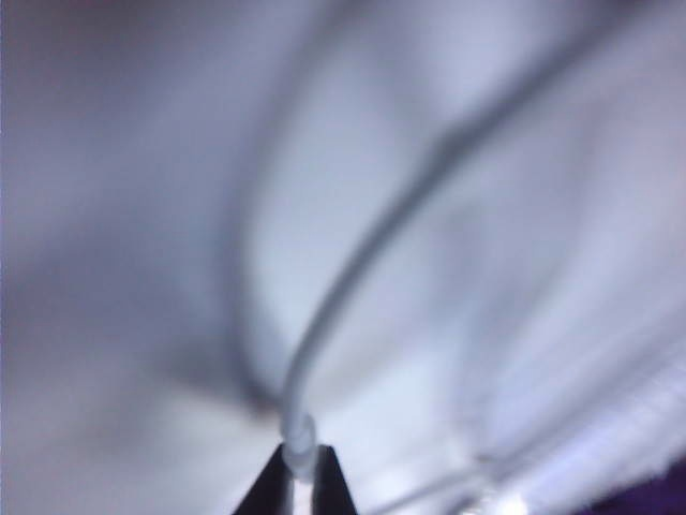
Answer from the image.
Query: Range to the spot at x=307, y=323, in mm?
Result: Roughly 86 millimeters.
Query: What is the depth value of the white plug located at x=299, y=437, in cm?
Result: Roughly 11.0 centimeters.
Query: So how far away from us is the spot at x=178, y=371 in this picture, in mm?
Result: Roughly 80 millimeters.
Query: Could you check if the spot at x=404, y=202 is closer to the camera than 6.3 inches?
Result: Yes.
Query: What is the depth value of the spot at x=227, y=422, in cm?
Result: Roughly 9.6 centimeters.
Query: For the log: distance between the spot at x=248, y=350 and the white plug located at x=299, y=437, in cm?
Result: Roughly 3.6 centimeters.
